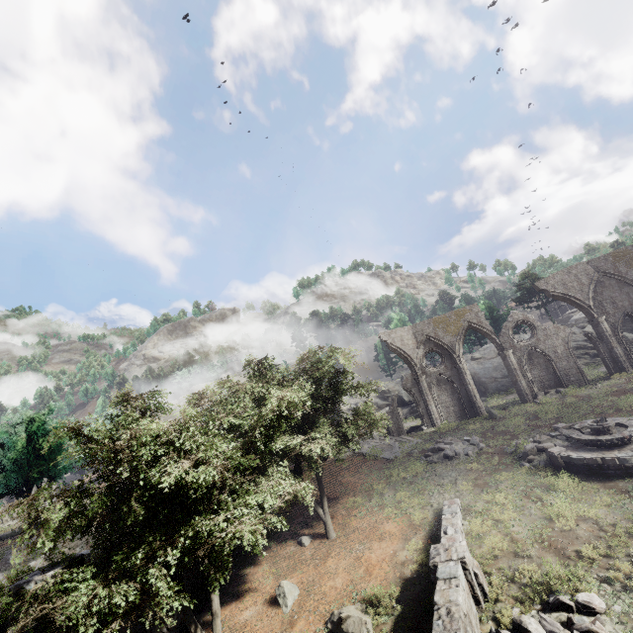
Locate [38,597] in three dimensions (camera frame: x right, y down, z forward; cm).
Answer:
(-782, 790, 889)

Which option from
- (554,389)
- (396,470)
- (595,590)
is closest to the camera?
(595,590)

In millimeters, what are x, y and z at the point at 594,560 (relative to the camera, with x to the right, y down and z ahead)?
(9319, 8160, 10594)

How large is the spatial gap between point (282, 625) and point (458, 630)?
7643 mm

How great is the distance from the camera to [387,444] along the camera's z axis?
1064 inches

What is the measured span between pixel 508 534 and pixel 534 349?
19787 mm

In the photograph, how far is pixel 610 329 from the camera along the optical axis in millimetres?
26969

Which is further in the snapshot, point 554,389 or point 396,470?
point 554,389

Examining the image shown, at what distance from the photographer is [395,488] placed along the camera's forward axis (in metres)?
19.8

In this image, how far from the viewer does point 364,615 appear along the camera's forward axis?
1133 centimetres

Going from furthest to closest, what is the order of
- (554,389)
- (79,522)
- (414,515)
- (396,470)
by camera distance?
1. (554,389)
2. (396,470)
3. (414,515)
4. (79,522)

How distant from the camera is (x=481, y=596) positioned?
10445mm

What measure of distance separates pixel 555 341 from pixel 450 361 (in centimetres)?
879

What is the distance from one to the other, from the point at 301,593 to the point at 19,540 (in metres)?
10.6

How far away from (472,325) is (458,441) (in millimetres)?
11666

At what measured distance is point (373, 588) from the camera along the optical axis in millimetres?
11828

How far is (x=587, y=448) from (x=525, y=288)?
127 ft

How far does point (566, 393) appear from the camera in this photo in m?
25.7

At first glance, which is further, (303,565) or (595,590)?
(303,565)

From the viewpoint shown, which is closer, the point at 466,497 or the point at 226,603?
the point at 226,603

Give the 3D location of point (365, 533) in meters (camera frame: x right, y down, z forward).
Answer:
(2.50, 11.07, 16.14)

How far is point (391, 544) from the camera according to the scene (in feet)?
48.4

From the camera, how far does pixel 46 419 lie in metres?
32.5
